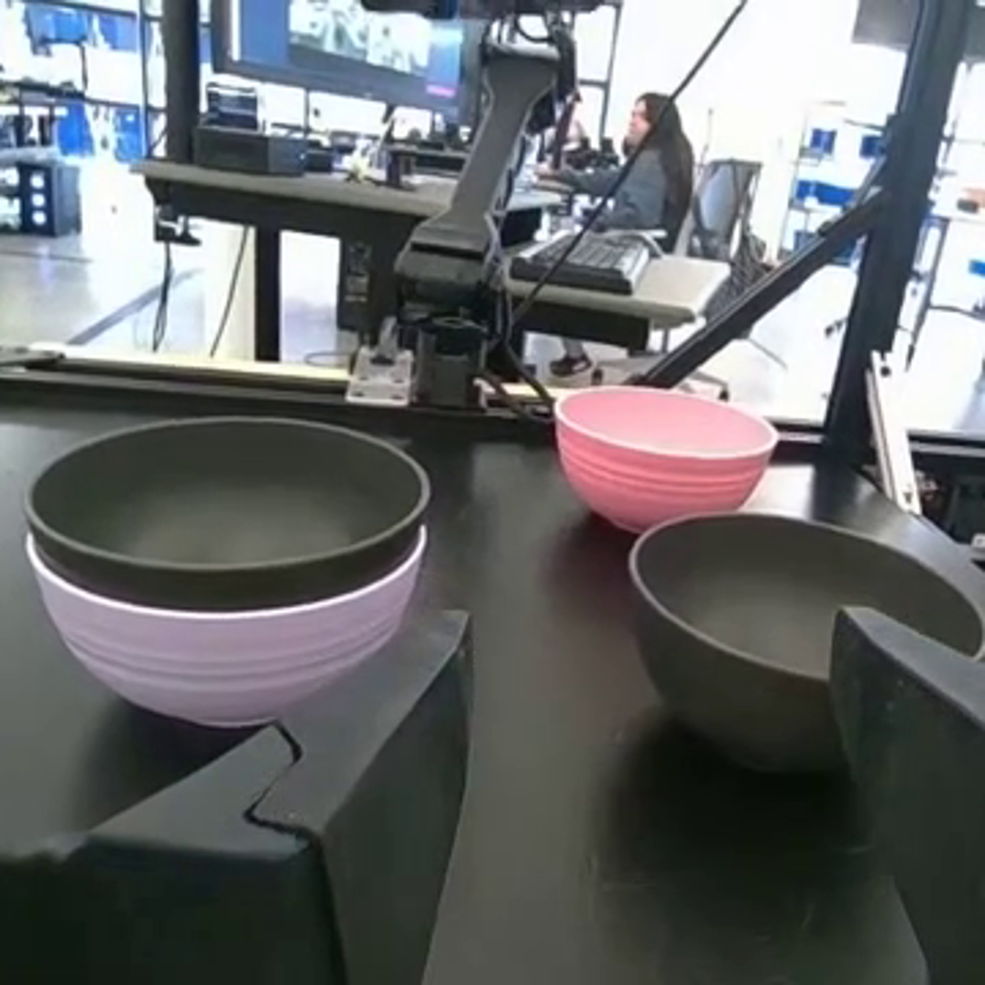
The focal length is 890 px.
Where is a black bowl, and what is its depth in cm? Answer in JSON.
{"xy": [228, 507], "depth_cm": 41.4}
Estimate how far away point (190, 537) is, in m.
0.404
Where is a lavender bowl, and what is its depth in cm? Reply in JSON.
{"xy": [228, 652], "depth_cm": 30.8}
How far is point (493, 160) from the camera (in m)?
0.770
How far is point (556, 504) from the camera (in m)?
0.633
